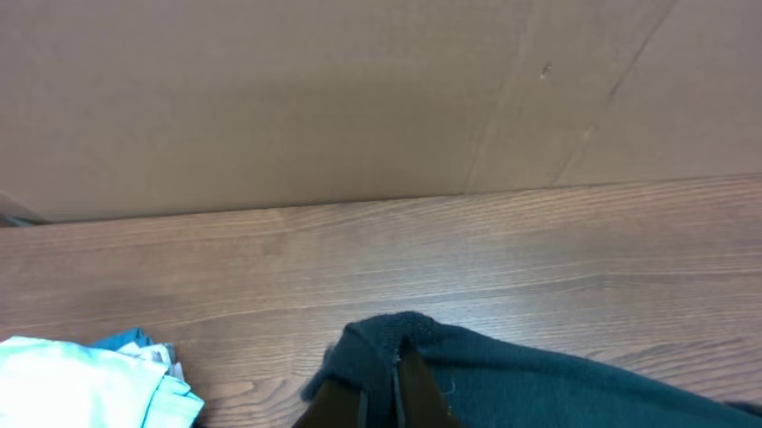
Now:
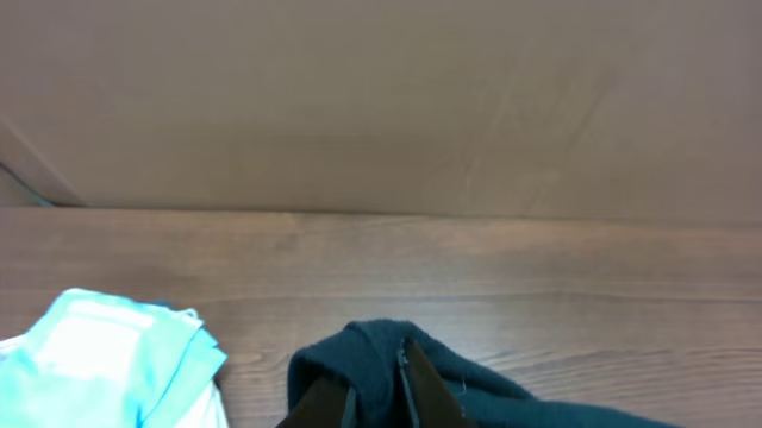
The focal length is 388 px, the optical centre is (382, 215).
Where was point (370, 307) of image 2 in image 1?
[377, 314]
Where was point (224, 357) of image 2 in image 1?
[201, 403]
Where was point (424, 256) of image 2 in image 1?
[436, 246]
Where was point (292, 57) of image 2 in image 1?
[233, 18]
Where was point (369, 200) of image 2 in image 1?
[366, 185]
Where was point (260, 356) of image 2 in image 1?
[252, 384]
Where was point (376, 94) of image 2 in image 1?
[354, 56]
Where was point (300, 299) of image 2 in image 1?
[294, 311]
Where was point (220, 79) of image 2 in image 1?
[149, 58]
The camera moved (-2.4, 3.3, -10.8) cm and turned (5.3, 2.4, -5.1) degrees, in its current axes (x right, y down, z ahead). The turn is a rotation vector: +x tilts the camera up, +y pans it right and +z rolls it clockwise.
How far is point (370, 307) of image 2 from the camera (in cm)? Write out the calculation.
In image 1: (377, 314)
Lens distortion: small
Corrected for the turn = (377, 314) rotated by (-5.3, -2.4, 5.1) degrees = (350, 352)
Disparity in y = 352 - 307 = 45 px
Pixels from centre = 352 - 215 = 137 px
Depth = (focal length · move down - pixels from centre · move ahead) / disparity = (388 · 3.3 - 137 · (-10.8)) / 45 = (1280.4 - (-1479.6)) / 45 = 2760 / 45 = 61.3 cm
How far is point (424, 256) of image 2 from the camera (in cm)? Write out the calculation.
In image 1: (436, 246)
Lens distortion: small
Corrected for the turn = (436, 246) rotated by (-5.3, -2.4, 5.1) degrees = (415, 286)
Disparity in y = 286 - 256 = 30 px
Pixels from centre = 286 - 215 = 71 px
Depth = (focal length · move down - pixels from centre · move ahead) / disparity = (388 · 3.3 - 71 · (-10.8)) / 30 = (1280.4 - (-766.8)) / 30 = 2047.2 / 30 = 68.2 cm
